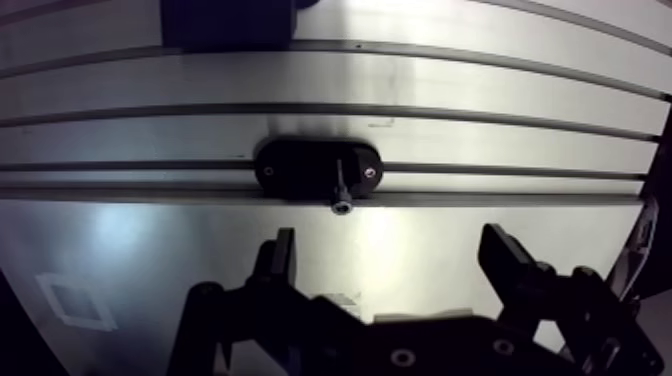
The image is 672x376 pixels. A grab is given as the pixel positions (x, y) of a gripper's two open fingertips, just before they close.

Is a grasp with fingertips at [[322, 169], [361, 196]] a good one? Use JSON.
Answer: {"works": true}

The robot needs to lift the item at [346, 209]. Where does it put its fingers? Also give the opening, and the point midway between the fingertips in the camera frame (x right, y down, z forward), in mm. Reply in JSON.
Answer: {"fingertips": [[317, 188], [362, 181]], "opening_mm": 36, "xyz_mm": [14, -6, 300]}

